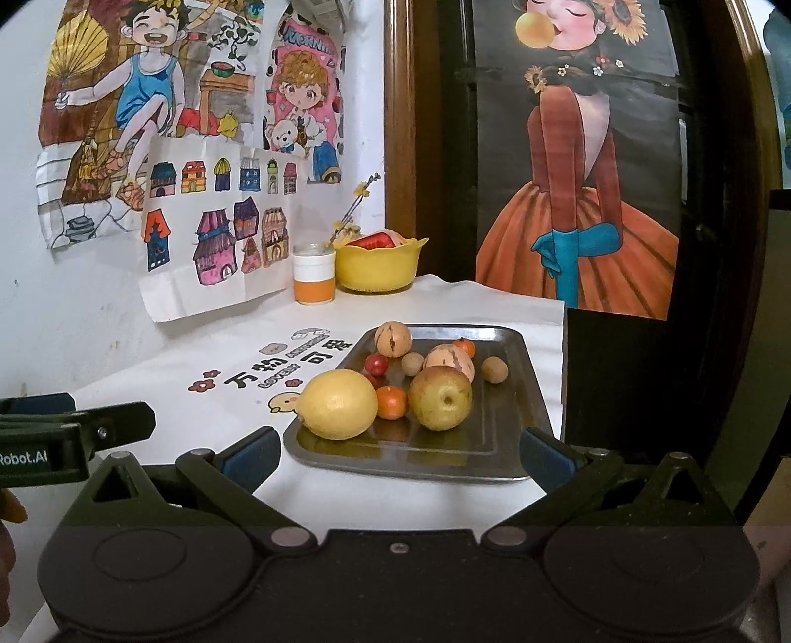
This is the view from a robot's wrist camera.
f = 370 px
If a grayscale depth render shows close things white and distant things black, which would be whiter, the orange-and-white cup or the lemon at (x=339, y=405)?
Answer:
the lemon
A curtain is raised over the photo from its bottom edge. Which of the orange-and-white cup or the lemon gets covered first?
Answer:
the lemon
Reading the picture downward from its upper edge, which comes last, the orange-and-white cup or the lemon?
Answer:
the lemon
